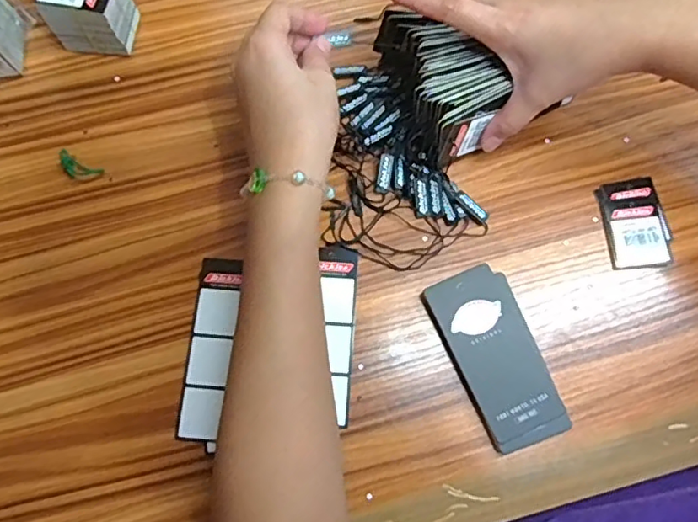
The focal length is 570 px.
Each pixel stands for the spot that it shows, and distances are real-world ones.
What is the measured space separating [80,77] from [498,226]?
1.097ft

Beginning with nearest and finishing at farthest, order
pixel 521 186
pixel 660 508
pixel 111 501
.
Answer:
pixel 660 508 < pixel 111 501 < pixel 521 186

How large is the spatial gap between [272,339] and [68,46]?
1.007 feet

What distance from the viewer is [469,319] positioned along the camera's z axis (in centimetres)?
37.4

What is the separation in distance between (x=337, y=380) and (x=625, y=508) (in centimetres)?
18.4

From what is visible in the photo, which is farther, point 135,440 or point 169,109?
point 169,109

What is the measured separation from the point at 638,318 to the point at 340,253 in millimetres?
208

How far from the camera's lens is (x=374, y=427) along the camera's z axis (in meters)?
0.36

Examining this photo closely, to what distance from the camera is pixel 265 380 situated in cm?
28.4

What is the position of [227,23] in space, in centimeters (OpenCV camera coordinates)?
(-9.6, -18.8, 44.8)

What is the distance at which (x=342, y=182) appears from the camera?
41.3 cm

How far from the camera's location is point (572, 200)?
0.41 metres

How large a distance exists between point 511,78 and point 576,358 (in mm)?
190

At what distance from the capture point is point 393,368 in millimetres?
375

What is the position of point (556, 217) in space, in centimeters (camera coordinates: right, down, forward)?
(14.8, -3.1, 40.5)

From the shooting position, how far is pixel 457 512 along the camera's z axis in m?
0.35

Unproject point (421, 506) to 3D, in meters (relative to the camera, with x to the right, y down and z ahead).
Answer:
(0.045, 0.152, 0.351)

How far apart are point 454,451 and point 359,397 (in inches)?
2.72

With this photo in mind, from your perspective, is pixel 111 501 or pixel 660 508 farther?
pixel 111 501

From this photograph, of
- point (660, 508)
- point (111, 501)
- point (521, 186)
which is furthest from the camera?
point (521, 186)

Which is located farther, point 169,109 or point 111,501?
point 169,109

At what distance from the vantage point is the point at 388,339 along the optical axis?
0.38m

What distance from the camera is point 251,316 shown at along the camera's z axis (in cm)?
30.6
